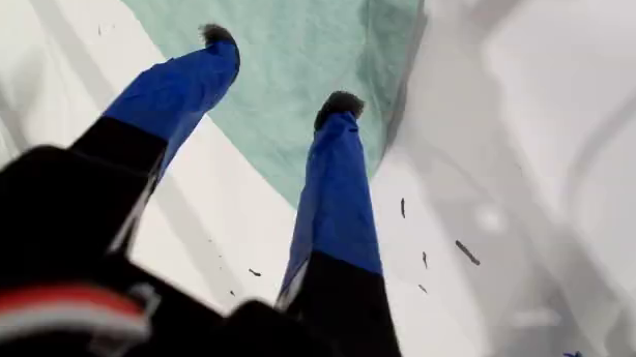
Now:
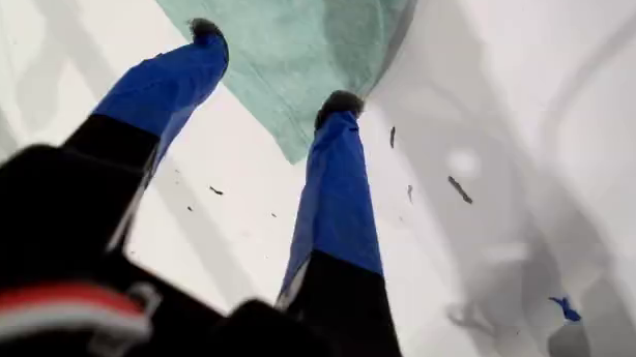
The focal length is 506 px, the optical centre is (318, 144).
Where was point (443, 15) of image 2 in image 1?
[434, 99]
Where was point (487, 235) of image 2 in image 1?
[497, 294]
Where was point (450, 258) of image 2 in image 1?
[468, 321]
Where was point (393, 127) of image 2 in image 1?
[402, 199]
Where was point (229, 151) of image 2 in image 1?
[265, 234]
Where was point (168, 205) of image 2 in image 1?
[211, 290]
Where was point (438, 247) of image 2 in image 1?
[456, 311]
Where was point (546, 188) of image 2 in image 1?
[541, 244]
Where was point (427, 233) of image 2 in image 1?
[444, 297]
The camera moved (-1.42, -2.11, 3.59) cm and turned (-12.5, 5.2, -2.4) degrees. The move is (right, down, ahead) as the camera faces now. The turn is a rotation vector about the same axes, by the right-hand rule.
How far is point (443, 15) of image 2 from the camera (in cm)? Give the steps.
Same point in image 1: (434, 99)
Lens distortion: small
Corrected for the turn = (434, 99) rotated by (12.5, -5.2, 2.4) degrees = (394, -10)
Parallax in x = 394 − 443 = -49 px
Pixels from centre = 394 − 318 = 76 px
Depth = (focal length × move right − pixels from centre × move ahead) / parallax = (506 × (-1.42) − 76 × 3.59) / (-49) = (-718.52 − 272.84) / (-49) = -991.36 / (-49) = 20.2 cm
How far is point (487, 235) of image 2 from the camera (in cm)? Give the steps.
Same point in image 1: (497, 294)
Lens distortion: small
Corrected for the turn = (497, 294) rotated by (12.5, -5.2, 2.4) degrees = (437, 183)
Parallax in y = 183 − 235 = -52 px
Pixels from centre = 183 − 144 = 39 px
Depth = (focal length × move down − pixels from centre × move ahead) / parallax = (506 × (-2.11) − 39 × 3.59) / (-52) = (-1067.66 − 140.01) / (-52) = -1207.67 / (-52) = 23.2 cm
